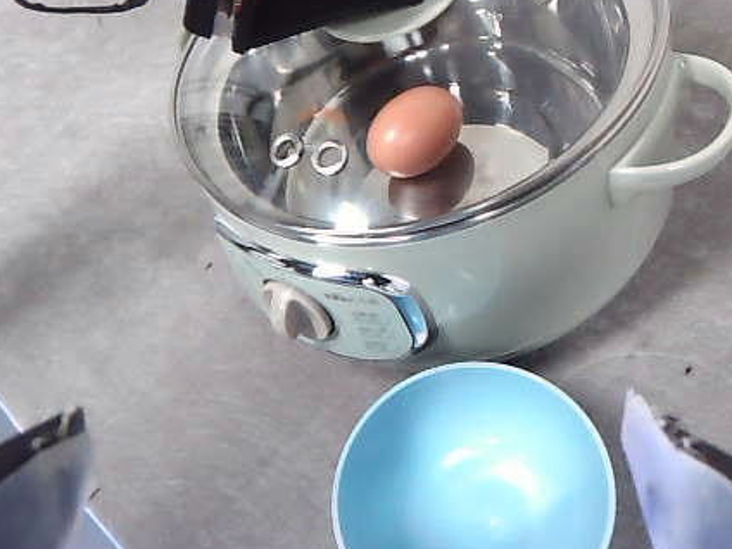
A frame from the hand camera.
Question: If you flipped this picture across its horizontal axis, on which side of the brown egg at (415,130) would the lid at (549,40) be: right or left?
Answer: right

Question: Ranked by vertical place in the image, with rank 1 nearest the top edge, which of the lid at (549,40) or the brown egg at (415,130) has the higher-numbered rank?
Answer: the brown egg

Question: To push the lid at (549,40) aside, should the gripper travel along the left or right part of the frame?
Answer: right

